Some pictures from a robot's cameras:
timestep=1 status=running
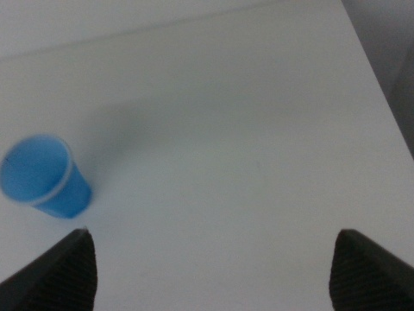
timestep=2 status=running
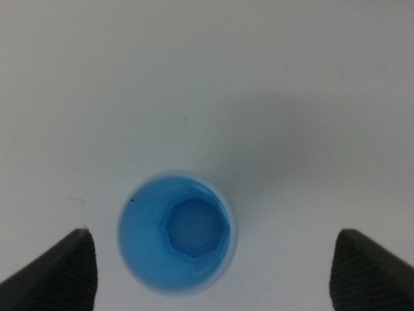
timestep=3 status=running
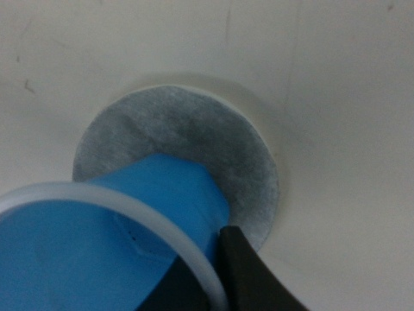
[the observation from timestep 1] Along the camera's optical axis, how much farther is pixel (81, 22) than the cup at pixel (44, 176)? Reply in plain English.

It's 89 millimeters farther away.

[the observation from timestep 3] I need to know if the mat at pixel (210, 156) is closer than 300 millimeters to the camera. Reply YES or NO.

YES.

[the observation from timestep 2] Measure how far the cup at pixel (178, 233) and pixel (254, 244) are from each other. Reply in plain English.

The distance is about 58 millimeters.

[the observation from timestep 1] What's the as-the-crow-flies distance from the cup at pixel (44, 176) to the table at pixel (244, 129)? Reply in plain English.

approx 223 millimeters

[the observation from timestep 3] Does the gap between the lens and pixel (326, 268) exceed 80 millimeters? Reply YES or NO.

YES.

